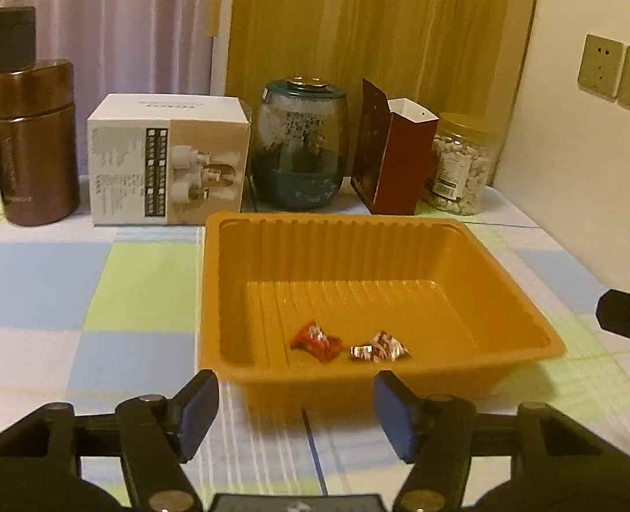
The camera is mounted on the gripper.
**Question:** Please tell me the depth of point (412, 215) as seen from the camera. Give it in centimetres. Number only.
**Answer:** 61

**Question:** Say whether point (227, 63) is located less than 40 cm from the camera that shot this.
**Answer:** no

**Question:** In this image, which is closer: point (329, 309) or point (599, 220)?
**Answer:** point (329, 309)

**Question:** what depth is point (413, 155) at
Give it in centimetres. Number only.
**Answer:** 55

**Question:** If I'm looking through this camera, how far away is point (468, 70) in centimetres? Number only.
**Answer:** 65

**Question:** Please report the distance between the lens and point (117, 241). Give it in centimetres. Number only.
**Answer:** 45

